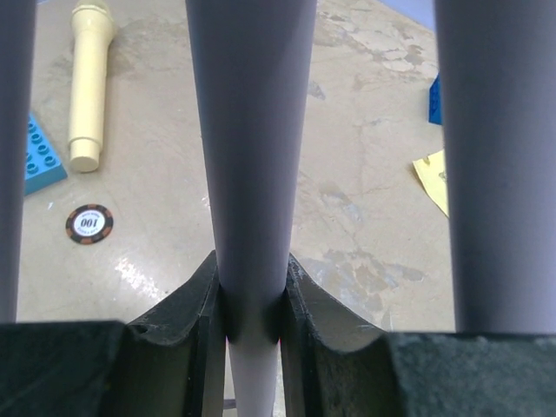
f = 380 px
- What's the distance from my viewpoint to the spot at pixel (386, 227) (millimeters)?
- around 371 millimeters
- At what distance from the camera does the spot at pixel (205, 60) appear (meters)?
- around 0.063 meters
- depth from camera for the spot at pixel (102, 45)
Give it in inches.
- around 16.2 inches
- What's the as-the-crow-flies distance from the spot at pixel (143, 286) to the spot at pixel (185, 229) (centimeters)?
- around 6.2 centimeters
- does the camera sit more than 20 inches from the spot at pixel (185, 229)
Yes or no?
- no
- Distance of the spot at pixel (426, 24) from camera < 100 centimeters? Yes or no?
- yes
